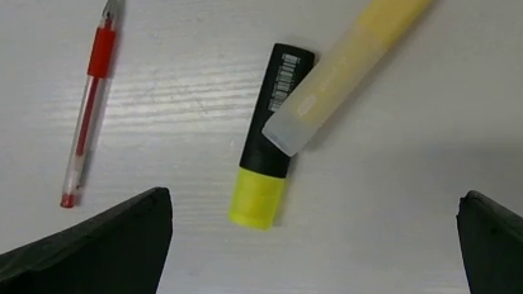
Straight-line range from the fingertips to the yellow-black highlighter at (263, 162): five inches.
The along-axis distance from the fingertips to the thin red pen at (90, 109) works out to five inches.
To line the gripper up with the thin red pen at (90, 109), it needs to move six inches to the left.
